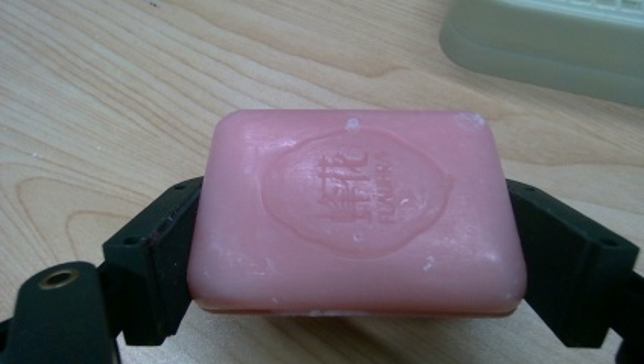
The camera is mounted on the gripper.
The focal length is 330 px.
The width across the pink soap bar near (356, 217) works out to 4.7 cm.
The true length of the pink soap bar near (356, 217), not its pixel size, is 7.1 cm.
